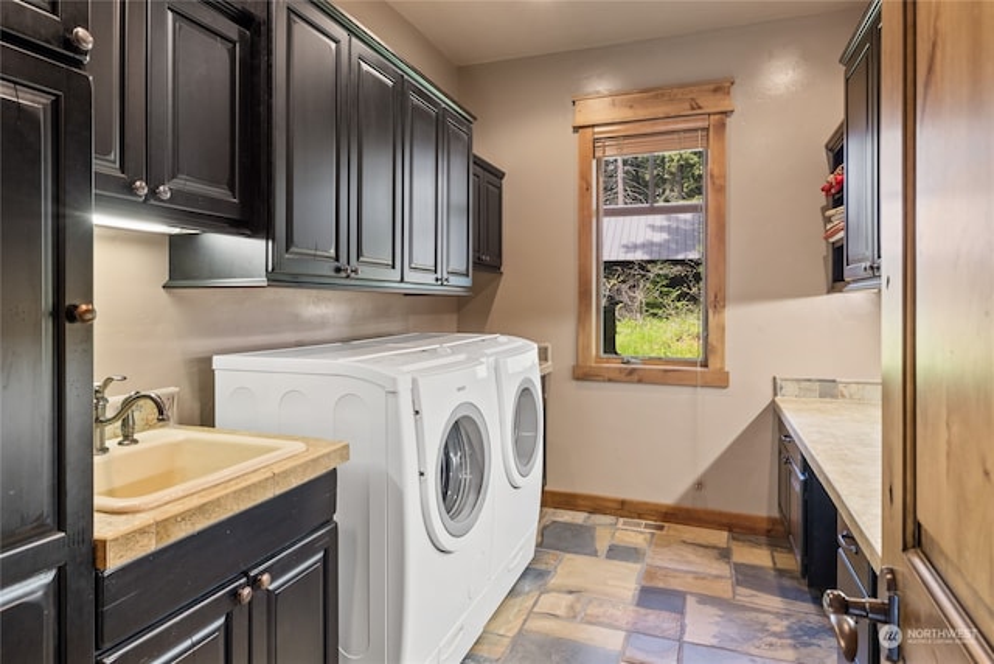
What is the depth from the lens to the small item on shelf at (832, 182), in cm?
287.3
